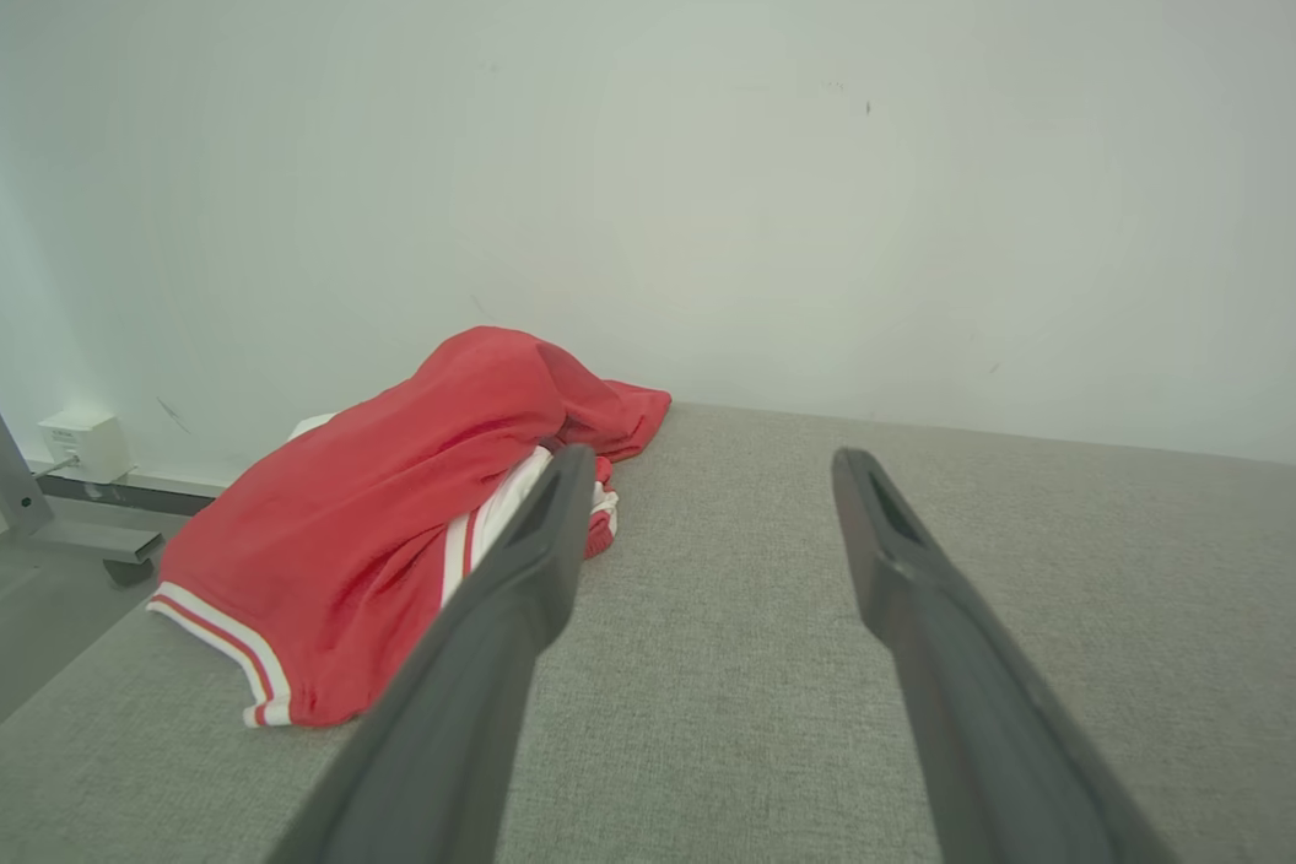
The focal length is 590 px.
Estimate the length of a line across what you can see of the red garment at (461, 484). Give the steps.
Real size ~ 25.3 cm
Edge pixels: (217, 649), (613, 382)
Apparent size = sqrt((613 - 217)**2 + (649 - 382)**2) = 478 px
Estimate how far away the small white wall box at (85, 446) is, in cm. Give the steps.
Real size ~ 10.1 cm
Edge pixels: (75, 410), (96, 481)
Apparent size = sqrt((96 - 75)**2 + (481 - 410)**2) = 74 px
Depth = focal length * real size / apparent size = 590 * 10.1 / 74 = 80.5 cm
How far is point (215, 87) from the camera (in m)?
0.598
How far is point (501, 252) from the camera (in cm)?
64.8
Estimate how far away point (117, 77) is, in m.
0.601
